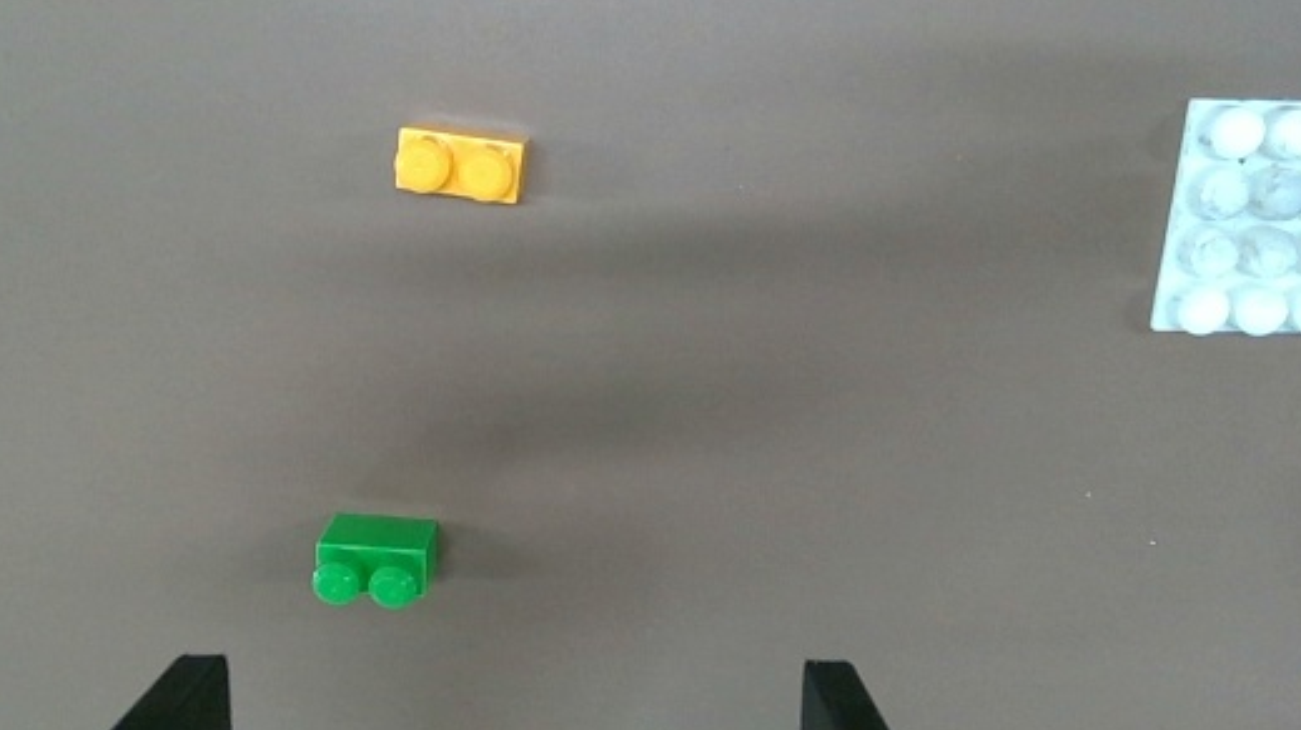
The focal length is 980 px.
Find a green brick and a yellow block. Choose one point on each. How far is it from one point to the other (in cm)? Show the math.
Green brick: at (382, 555), depth ≈ 54.9 cm
Yellow block: at (477, 166), depth ≈ 48.3 cm
Gap in the image plane ≈ 21.8 cm
Depth gap = 54.9 - 48.3 = 6.6 cm
Distance = sqrt(gap in the image plane^2 + depth gap^2) = sqrt(21.8^2 + 6.6^2) = 22.8 cm
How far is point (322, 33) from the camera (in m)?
0.508
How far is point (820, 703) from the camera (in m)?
0.136
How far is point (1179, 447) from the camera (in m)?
0.563
